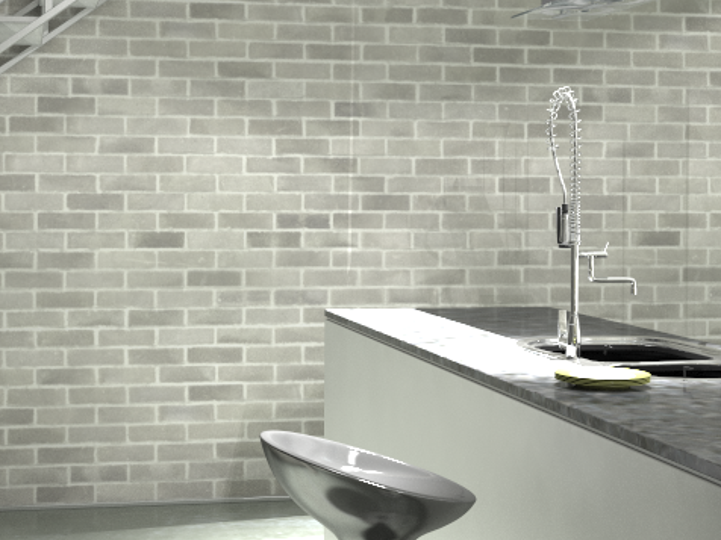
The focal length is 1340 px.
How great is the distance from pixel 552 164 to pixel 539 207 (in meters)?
0.22

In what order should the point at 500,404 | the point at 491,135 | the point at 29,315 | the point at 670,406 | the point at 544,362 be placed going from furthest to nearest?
the point at 491,135
the point at 29,315
the point at 544,362
the point at 500,404
the point at 670,406

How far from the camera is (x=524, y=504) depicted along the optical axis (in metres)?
3.14

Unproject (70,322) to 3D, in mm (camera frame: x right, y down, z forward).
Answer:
(-1304, 239, 5980)

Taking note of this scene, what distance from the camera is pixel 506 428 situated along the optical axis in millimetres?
3249

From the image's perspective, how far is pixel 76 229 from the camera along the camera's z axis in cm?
596

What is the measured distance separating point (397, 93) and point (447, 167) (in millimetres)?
425

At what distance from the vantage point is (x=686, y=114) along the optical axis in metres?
6.66

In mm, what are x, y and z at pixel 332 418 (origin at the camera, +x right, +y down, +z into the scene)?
(-107, 548, 5020)

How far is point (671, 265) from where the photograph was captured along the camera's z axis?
6.68 m

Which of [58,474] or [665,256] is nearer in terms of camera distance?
[58,474]

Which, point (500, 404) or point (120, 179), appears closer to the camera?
point (500, 404)

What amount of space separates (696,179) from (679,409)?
401cm

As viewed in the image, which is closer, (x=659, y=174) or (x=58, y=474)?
(x=58, y=474)

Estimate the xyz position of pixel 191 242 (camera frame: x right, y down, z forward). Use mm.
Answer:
(-772, -125, 6095)

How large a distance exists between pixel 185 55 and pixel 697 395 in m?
3.57

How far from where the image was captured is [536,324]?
4.63m

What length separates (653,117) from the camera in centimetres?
662

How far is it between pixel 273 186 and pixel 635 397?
3.37m

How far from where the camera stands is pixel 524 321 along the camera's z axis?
186 inches

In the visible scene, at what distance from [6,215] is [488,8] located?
245 centimetres

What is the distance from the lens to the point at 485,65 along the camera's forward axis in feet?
21.0

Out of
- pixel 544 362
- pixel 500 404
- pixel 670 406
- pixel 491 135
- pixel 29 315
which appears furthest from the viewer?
pixel 491 135
